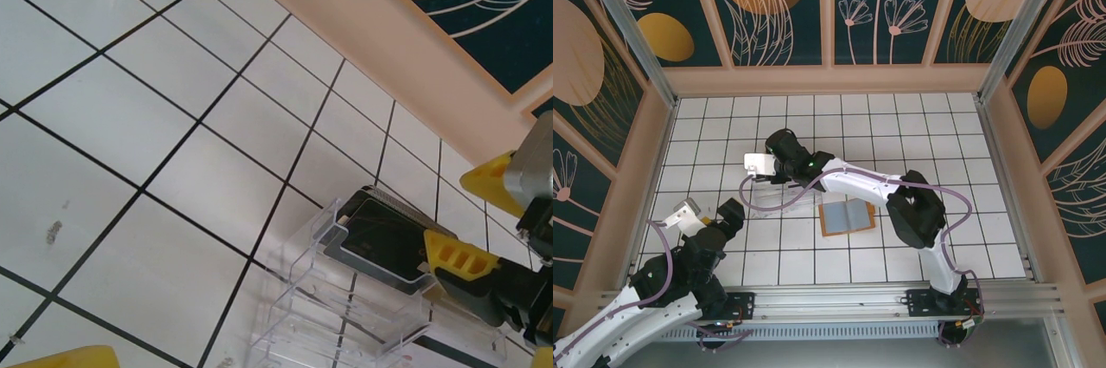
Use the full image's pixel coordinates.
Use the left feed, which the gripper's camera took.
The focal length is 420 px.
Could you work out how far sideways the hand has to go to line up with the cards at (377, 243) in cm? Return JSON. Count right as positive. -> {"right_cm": 3.8}
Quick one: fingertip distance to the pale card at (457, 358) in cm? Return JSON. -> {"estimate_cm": 26.8}
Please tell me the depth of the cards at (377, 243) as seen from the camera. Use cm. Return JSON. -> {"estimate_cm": 29.2}
